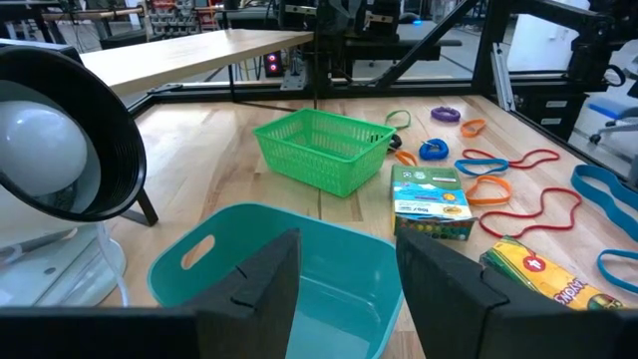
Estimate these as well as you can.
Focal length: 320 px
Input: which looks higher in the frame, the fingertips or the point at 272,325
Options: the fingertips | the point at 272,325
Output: the fingertips
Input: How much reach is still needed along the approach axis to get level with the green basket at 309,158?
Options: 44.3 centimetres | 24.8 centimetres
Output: 24.8 centimetres
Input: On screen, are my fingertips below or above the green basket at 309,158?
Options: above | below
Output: below
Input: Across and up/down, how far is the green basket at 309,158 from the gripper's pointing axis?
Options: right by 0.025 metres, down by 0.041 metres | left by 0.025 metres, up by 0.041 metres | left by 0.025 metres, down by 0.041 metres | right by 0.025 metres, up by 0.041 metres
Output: left by 0.025 metres, down by 0.041 metres
